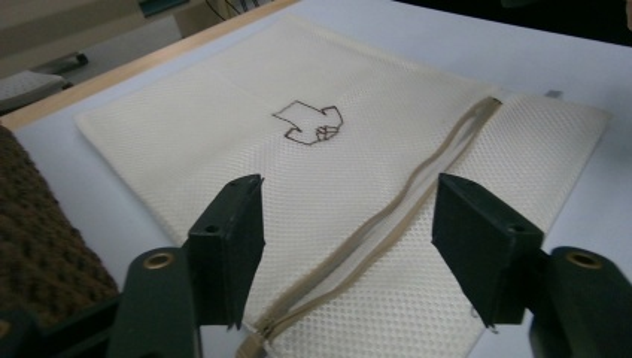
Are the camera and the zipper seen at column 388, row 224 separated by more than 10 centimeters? Yes
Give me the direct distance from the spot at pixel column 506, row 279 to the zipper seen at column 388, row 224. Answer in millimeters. 144 millimeters
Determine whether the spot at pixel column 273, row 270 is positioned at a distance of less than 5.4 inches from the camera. No
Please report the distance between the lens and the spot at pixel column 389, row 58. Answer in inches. 14.2 inches
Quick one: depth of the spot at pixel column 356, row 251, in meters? 0.205 meters
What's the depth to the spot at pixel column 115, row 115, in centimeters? 32.7 centimeters
